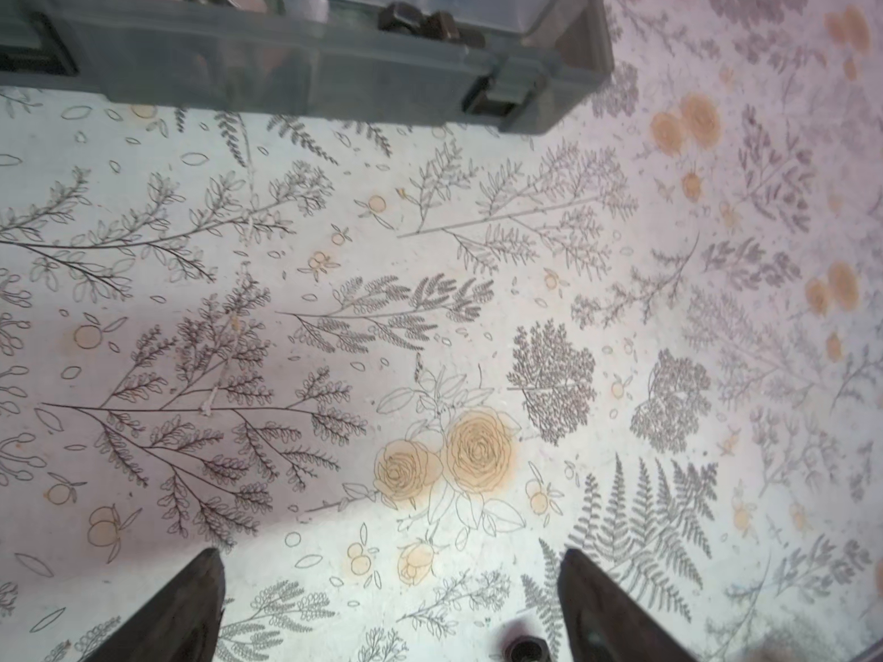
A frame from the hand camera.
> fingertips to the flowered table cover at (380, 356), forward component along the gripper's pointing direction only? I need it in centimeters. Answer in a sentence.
Measured along the approach axis, the fingertips are short of the flowered table cover at (380, 356) by 10.2 centimeters.
